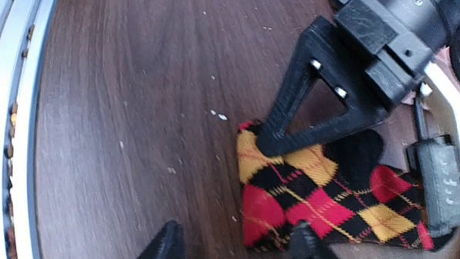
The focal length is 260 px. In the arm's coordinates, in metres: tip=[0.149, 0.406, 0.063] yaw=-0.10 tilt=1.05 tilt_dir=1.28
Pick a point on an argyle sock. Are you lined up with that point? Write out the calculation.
Argyle sock: pixel (333, 186)
Spot straight below the gripper: (207, 238)
Error right in the image ≈ 0.087 m
Error up in the image ≈ 0.033 m
Image right, in the arm's axes = (cos(yaw), sin(yaw)) = (cos(-0.10), sin(-0.10)) = (0.995, -0.100)
Image up, in the arm's axes = (-sin(yaw), cos(yaw)) = (0.100, 0.995)
Move = error right × image right + error up × image up = 0.087 × (0.995, -0.100) + 0.033 × (0.100, 0.995) = (0.090, 0.024) m
New position = tip + move = (0.149, 0.406) + (0.090, 0.024) = (0.239, 0.430) m
Distance to move = √(0.090² + 0.024²) = 0.093 m
Lined up (within 0.02 m)? 0.093 ≥ 0.02, so no
